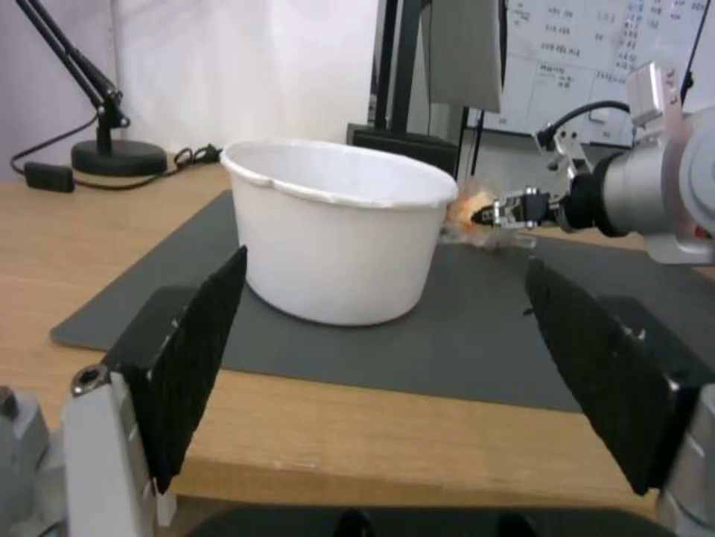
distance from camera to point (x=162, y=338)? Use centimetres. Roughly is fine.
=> Approx. 8 centimetres
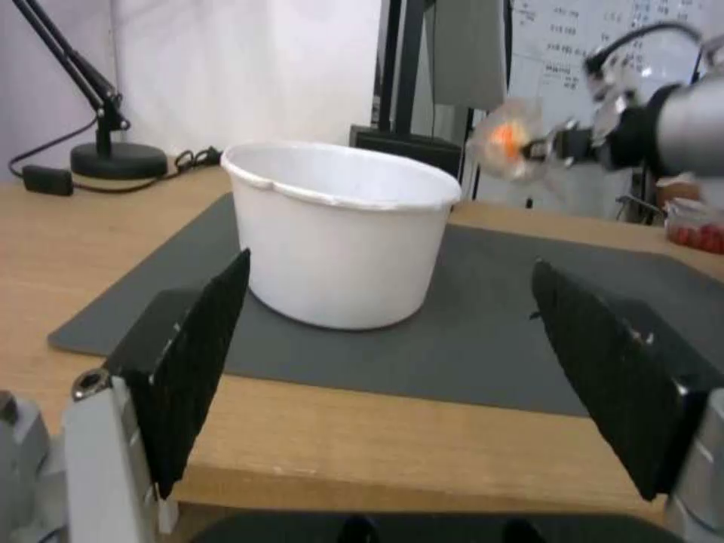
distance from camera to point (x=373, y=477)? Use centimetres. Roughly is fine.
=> Approx. 20 centimetres
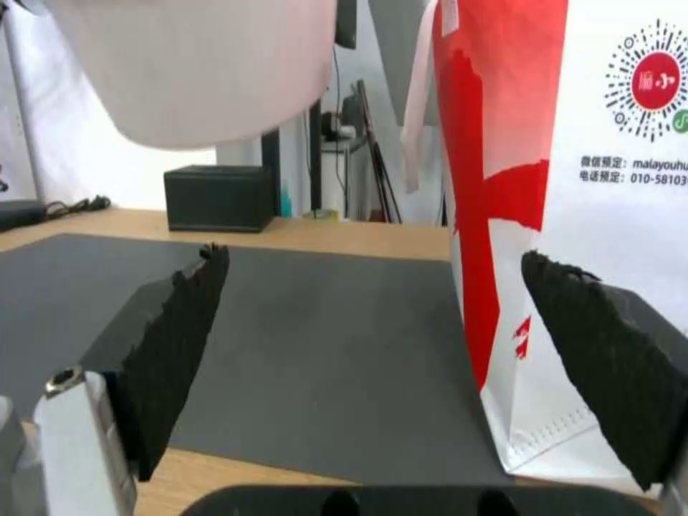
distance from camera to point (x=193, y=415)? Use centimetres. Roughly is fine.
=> Approx. 31 centimetres
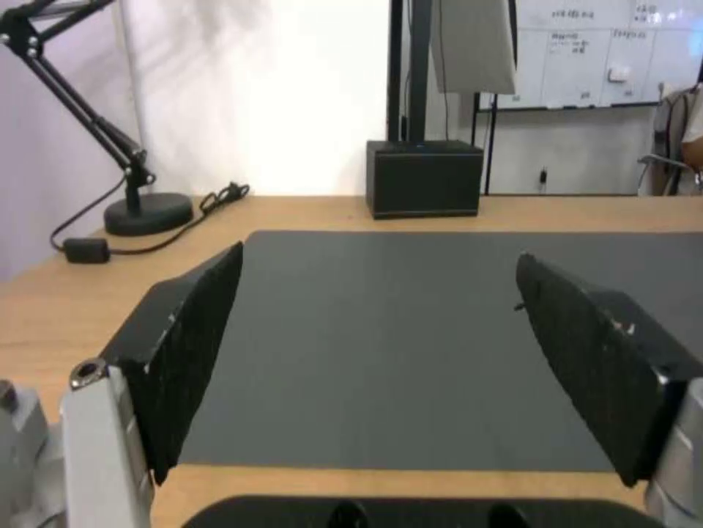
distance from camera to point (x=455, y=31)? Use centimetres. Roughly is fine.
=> Approx. 173 centimetres
